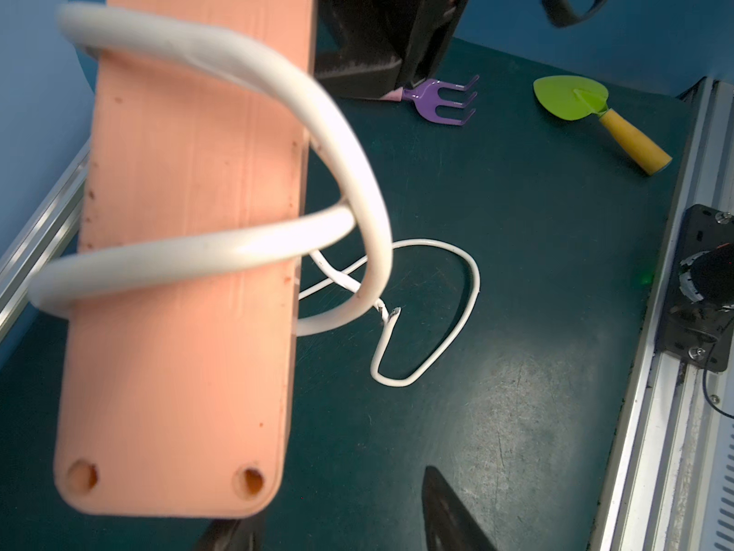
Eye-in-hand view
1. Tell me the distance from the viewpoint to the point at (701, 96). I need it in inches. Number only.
19.4
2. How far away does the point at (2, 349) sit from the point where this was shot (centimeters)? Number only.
34.4
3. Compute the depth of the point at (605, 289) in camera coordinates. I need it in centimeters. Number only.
41.4
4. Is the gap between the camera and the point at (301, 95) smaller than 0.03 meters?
no
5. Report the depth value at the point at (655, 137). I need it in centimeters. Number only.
48.2
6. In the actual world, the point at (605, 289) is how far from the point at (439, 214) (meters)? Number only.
0.224
